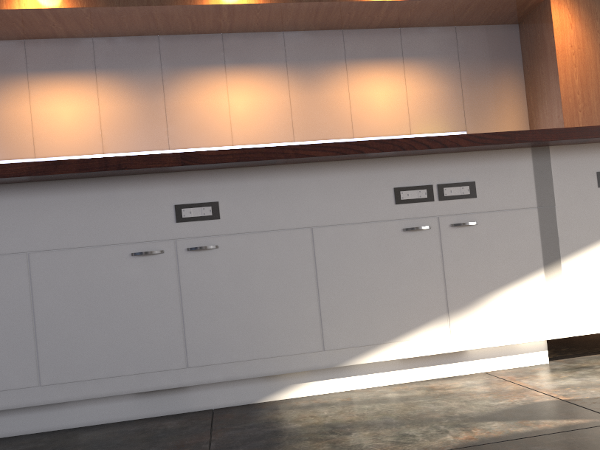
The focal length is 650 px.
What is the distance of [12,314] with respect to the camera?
2.40 metres

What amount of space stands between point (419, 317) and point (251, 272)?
0.69 metres

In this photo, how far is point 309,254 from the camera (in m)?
2.54

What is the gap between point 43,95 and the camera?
5.10 metres

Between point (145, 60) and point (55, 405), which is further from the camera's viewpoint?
point (145, 60)

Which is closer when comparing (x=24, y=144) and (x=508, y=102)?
(x=24, y=144)

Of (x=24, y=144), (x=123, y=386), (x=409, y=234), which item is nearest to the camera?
(x=123, y=386)

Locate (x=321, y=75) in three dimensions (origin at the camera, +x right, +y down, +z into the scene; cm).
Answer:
(18, -121, 535)

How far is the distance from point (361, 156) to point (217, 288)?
2.45 feet

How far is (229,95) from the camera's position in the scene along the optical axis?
17.2 feet

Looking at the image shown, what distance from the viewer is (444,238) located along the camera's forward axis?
2.60 m

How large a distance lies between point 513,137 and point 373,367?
3.52ft

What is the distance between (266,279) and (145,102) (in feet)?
10.1

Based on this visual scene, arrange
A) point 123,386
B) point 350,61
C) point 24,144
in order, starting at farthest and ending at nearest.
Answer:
point 350,61, point 24,144, point 123,386

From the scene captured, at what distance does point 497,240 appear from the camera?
8.63ft

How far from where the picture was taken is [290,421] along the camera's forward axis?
2.14 m

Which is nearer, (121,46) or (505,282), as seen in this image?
(505,282)

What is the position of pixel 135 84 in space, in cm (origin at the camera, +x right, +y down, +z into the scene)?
(-126, -108, 518)

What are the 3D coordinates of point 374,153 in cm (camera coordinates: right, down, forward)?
(28, -27, 248)

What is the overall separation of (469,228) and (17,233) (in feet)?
5.62

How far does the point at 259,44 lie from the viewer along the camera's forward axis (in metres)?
5.32

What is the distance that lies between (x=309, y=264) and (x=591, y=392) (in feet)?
3.63

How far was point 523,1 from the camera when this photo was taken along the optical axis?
512cm
